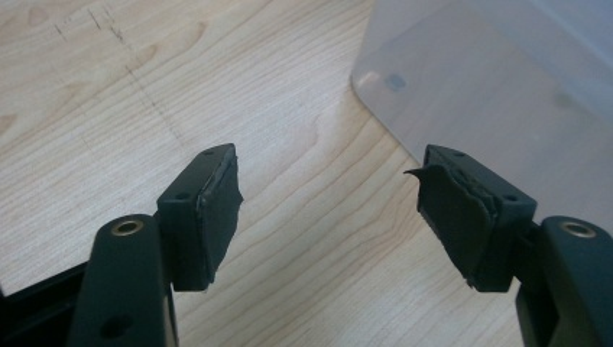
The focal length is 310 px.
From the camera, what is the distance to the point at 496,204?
73 millimetres

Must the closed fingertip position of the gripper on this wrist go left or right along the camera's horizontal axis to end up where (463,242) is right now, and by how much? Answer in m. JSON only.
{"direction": "right", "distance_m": 0.037}

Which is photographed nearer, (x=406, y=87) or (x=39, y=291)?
(x=39, y=291)

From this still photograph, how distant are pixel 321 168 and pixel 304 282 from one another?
61 mm

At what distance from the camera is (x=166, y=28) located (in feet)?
0.65

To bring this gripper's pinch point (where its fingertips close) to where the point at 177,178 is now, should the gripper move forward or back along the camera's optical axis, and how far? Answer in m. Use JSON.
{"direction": "back", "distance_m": 0.023}

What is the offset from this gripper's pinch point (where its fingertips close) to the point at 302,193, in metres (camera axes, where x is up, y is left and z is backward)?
(-0.015, 0.007, -0.061)

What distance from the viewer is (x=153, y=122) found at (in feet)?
0.57

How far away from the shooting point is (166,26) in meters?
0.20

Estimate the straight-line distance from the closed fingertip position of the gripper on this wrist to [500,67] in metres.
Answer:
0.07

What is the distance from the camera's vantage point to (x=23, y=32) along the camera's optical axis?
0.19m

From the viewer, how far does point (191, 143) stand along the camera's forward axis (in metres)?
0.17

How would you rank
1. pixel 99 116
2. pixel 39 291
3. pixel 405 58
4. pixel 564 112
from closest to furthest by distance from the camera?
pixel 39 291 → pixel 564 112 → pixel 405 58 → pixel 99 116

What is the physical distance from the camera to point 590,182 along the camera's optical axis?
0.11 m

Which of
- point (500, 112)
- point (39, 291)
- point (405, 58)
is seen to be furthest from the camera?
point (405, 58)

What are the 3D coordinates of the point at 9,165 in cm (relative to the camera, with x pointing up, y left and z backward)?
(0.4, 15.1, -15.9)

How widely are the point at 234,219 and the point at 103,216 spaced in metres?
0.10

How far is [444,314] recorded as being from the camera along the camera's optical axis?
0.15m

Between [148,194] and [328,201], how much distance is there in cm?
9.4

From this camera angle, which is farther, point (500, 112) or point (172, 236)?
point (500, 112)

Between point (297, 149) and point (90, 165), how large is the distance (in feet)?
0.36

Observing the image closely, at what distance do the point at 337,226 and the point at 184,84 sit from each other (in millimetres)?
121

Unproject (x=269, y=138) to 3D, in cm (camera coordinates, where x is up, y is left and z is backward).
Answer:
(2.0, 2.1, -17.8)

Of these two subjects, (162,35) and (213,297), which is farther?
(162,35)

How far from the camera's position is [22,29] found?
18.6 centimetres

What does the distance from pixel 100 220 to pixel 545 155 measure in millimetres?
197

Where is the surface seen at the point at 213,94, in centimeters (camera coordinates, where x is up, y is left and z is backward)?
(4.6, 5.5, -18.4)
